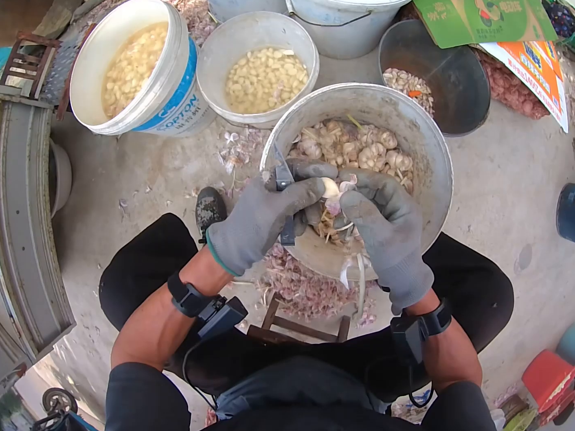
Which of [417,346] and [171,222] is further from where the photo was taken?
[171,222]

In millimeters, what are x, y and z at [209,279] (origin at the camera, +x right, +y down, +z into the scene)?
(-88, 73, 269)

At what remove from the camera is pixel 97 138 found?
0.75 m

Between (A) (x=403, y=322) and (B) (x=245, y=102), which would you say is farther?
(B) (x=245, y=102)

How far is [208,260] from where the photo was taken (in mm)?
263

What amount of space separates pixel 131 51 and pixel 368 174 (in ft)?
2.05

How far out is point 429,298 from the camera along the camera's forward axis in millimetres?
249

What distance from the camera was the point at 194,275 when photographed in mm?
264

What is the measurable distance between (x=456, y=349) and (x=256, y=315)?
0.66 metres

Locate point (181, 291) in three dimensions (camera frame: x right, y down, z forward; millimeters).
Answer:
(-124, 88, 262)

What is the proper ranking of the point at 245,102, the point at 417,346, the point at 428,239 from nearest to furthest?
the point at 417,346 → the point at 428,239 → the point at 245,102

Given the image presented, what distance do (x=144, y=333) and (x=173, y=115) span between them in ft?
1.51

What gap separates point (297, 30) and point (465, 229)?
2.572 feet

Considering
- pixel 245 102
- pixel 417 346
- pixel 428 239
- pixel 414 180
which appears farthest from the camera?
pixel 245 102

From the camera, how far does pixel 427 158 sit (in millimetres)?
395

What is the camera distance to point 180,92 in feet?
1.47

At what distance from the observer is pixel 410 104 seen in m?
0.32

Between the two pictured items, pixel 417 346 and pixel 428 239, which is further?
pixel 428 239

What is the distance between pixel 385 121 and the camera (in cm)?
45.6

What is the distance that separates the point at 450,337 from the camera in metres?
0.24

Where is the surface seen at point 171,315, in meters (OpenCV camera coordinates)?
(-0.138, 0.119, 0.256)

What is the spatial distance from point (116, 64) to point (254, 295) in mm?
813

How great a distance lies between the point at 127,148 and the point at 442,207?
0.95 m
